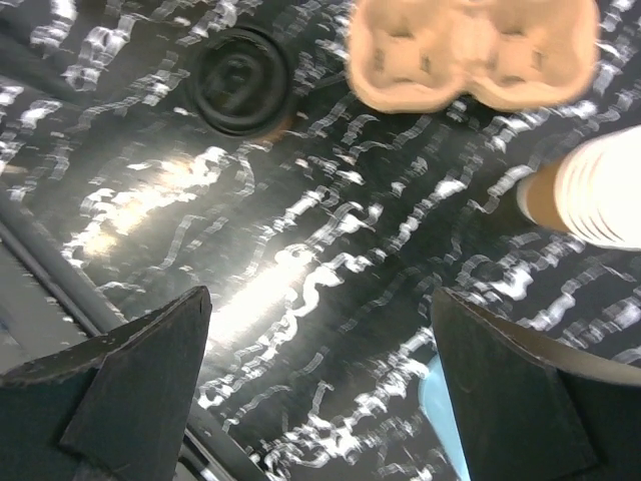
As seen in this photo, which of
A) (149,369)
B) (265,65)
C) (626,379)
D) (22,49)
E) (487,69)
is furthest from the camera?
(22,49)

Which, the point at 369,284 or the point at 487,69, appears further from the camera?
the point at 369,284

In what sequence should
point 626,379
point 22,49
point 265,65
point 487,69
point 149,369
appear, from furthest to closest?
1. point 22,49
2. point 487,69
3. point 265,65
4. point 149,369
5. point 626,379

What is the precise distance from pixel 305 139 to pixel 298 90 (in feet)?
0.166

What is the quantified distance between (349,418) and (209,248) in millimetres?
241

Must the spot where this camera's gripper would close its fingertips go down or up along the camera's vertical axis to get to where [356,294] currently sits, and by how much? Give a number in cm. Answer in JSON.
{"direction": "down", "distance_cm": 3.3}

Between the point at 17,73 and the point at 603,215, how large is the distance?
55.6 cm

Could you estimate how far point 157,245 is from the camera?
0.417 m

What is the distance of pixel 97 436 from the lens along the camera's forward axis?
2.95 inches

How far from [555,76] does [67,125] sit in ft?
1.594

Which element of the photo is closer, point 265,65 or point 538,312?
point 265,65

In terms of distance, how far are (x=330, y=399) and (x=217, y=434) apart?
0.132 metres

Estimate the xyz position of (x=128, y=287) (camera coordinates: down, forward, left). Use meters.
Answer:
(0.046, 0.421, 0.211)

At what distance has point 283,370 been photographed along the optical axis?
1.403ft

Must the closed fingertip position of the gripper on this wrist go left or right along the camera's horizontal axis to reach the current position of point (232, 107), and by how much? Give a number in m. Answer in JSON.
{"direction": "left", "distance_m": 0.069}

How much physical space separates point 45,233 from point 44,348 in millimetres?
124

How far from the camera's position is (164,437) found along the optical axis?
0.106m

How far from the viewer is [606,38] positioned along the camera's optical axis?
400mm

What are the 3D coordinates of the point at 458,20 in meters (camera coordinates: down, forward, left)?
(-0.194, 0.336, -0.116)

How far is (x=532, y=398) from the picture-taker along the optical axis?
0.078m

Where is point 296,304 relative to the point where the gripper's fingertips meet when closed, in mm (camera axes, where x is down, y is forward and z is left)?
(44, 273, 28)

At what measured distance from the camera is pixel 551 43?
0.364 metres

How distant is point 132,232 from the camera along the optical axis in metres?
0.416

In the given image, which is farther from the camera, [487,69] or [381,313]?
[381,313]

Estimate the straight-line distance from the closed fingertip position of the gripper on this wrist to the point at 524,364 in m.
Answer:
0.081

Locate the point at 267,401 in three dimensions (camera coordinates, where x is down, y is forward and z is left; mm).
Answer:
(172, 431, 62)

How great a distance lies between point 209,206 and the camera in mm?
414
